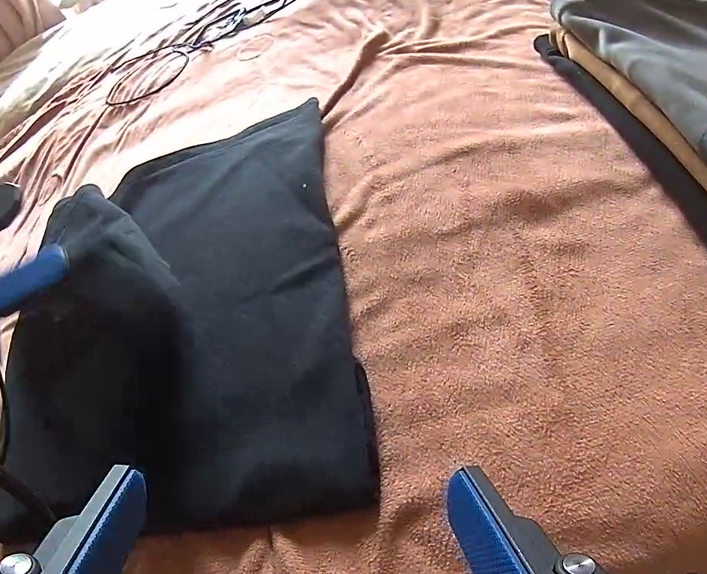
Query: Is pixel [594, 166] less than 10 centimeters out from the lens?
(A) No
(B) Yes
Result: A
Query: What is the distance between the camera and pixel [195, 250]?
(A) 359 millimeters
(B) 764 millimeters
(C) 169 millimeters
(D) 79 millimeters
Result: A
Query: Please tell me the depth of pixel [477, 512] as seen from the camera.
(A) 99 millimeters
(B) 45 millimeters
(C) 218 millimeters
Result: A
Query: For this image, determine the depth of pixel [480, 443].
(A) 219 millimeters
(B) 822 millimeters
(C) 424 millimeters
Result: A
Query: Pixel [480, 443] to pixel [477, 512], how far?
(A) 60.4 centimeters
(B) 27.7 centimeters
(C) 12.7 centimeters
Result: C
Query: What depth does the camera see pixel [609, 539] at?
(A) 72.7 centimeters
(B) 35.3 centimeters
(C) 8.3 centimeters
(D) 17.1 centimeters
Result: D
